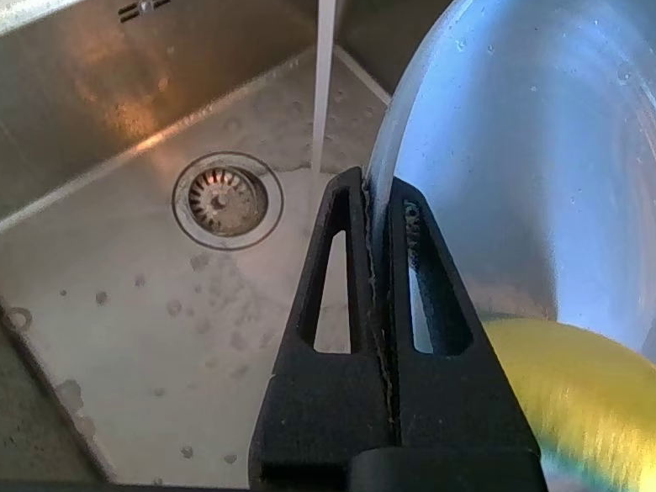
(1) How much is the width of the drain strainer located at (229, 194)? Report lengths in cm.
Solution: 12.0 centimetres
